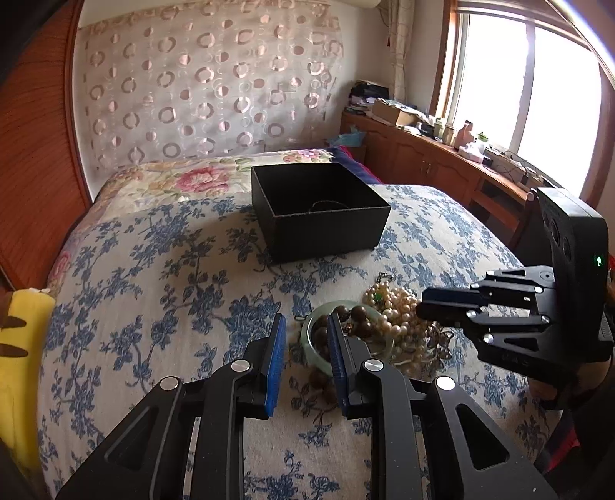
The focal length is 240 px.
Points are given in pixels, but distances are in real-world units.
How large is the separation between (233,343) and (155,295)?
0.094 metres

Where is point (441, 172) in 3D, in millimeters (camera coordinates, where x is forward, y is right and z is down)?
(1249, 849, -569)

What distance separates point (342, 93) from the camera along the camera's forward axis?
6.012 feet

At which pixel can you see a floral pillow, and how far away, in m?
(183, 180), 1.007 m

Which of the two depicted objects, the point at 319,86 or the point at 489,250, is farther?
the point at 319,86

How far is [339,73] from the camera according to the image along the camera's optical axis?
65.72 inches

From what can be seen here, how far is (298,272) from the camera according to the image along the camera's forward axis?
0.766 feet

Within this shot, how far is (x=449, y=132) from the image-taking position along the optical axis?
131.5 cm

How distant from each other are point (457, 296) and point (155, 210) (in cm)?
38.0

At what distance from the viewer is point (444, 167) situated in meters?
1.212

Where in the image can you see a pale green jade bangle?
(309, 355)

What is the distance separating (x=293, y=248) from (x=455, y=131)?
1.774m

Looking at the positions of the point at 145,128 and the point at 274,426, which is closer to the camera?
the point at 274,426

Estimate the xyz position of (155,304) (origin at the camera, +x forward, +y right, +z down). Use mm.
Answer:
(184, -140, 39)

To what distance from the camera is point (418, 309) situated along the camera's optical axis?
0.573ft

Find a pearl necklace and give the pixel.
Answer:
(396, 312)

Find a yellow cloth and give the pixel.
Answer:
(23, 346)

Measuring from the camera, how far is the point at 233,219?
0.953 ft

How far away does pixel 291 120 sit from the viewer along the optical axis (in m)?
1.861

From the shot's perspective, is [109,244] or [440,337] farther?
[109,244]

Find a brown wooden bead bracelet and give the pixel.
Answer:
(346, 319)

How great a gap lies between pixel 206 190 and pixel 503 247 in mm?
1051

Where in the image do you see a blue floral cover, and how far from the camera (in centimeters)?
(154, 293), 19.3 centimeters
